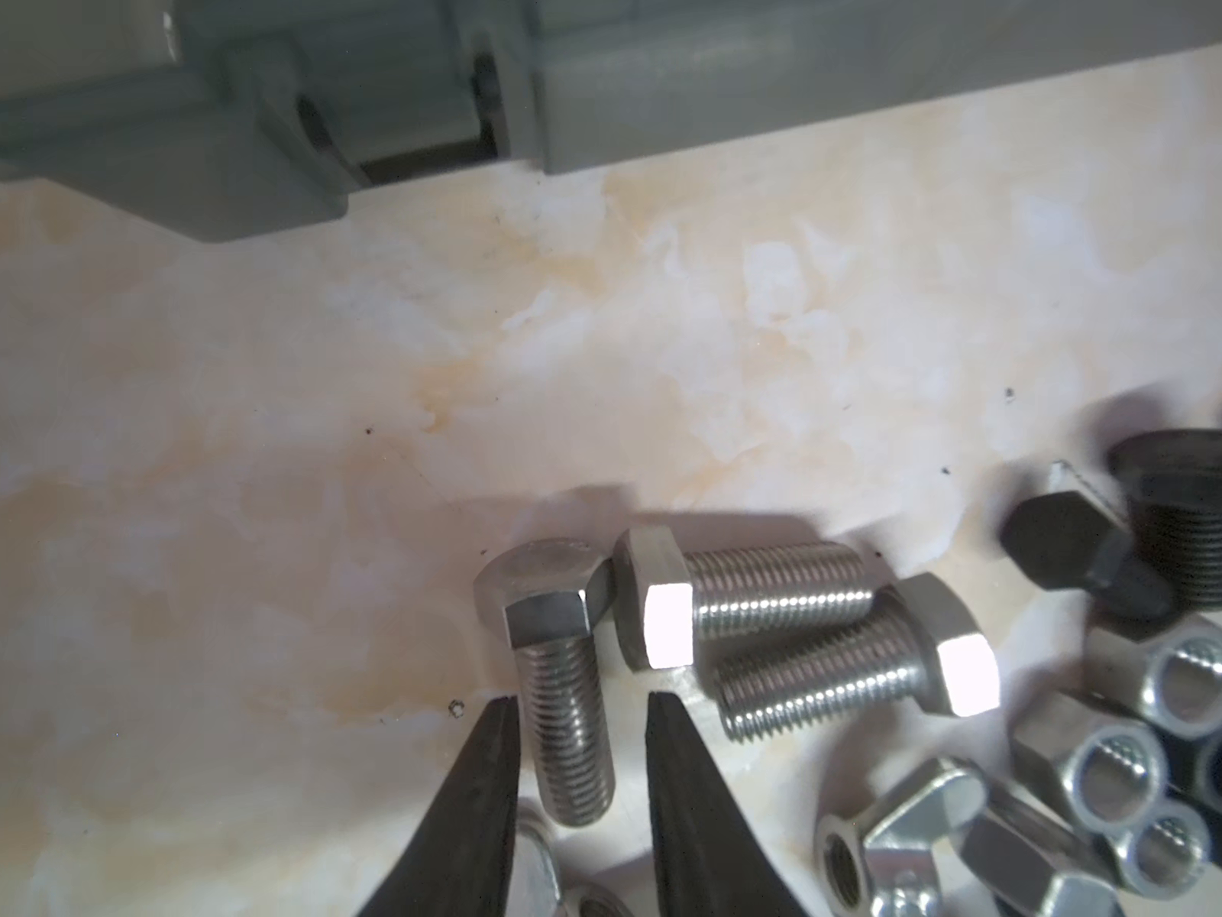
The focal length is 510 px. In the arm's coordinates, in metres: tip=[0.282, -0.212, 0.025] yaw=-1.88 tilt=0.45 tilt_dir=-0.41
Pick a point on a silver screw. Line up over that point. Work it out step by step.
Silver screw: pixel (564, 730)
Where the gripper would land: (572, 721)
Offset right in the image ≈ -0.002 m
Offset up in the image ≈ -0.002 m
Image right, in the arm's axes = (cos(yaw), sin(yaw)) = (cos(-1.88), sin(-1.88)) = (-0.304, -0.953)
Image up, in the arm's axes = (-sin(yaw), cos(yaw)) = (0.953, -0.304)
Move = offset right · image right + offset up · image up = -0.002 · (-0.304, -0.953) + (-0.002) · (0.953, -0.304) = (-0.001, 0.003) m
Target = tip + move = (0.282, -0.212) + (-0.001, 0.003) = (0.281, -0.209) m
Distance to move = √((-0.001)² + 0.003²) = 0.003 m
Lined up before moving (within 0.02 m)? 0.003 < 0.02, so yes
